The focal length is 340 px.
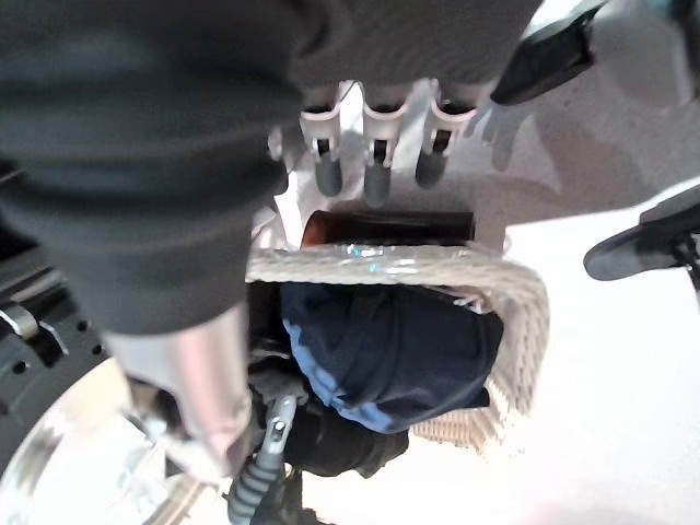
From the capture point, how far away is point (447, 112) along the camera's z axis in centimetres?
12.9

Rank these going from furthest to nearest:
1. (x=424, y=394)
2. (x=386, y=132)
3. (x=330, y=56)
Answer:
(x=424, y=394), (x=386, y=132), (x=330, y=56)

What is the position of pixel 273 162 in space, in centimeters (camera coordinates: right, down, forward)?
(-1.1, -2.1, 6.3)

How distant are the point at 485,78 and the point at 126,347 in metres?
0.108

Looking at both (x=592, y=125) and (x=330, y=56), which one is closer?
(x=330, y=56)

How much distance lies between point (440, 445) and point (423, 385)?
0.169 meters

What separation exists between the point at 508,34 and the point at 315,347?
0.880ft

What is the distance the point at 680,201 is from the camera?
0.466m

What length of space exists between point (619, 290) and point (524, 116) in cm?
31.5

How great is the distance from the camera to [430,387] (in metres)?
0.295

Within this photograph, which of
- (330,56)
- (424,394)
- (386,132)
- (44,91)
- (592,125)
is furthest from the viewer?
(592,125)

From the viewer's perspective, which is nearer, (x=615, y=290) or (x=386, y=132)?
(x=386, y=132)

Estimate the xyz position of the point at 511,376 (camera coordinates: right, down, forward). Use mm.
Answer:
(161, 88, 313)

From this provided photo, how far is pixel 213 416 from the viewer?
8.2 centimetres

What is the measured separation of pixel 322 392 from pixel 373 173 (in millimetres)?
208

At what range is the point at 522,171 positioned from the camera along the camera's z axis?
0.533 meters

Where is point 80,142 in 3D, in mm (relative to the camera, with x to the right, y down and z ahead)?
(-33, -18, 44)

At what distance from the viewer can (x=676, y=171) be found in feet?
1.472

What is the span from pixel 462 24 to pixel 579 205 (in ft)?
1.884

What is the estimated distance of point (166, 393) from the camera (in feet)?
0.246

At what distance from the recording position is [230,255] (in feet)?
0.208

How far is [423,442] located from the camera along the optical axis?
425 mm
